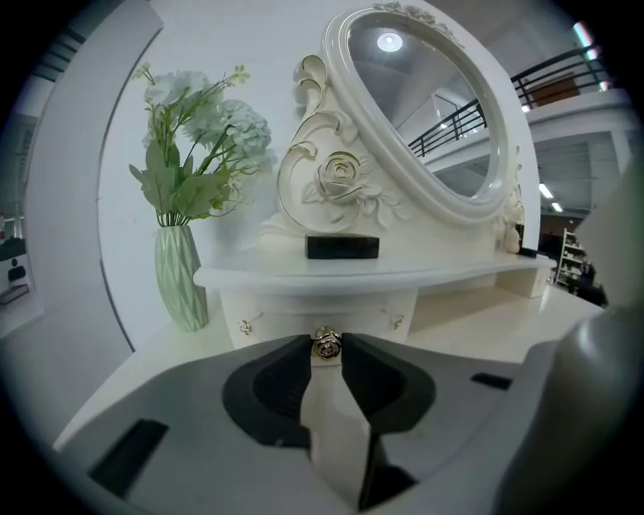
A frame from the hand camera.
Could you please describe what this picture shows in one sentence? A gripper is in front of an ornate white dressing table with a mirror, a drawer and a vase of flowers, in a bright indoor space.
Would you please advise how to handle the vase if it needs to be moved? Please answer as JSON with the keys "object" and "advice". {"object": "vase", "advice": "Grip the body of the vase gently but securely, keep it upright, and avoid pulling on the flowers or knocking it against the table."}
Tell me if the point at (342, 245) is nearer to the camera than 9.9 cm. no
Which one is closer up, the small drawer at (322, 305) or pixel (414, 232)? the small drawer at (322, 305)
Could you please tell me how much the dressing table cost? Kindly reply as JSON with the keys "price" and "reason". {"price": null, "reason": "The price of the dressing table can't be told from the photo."}
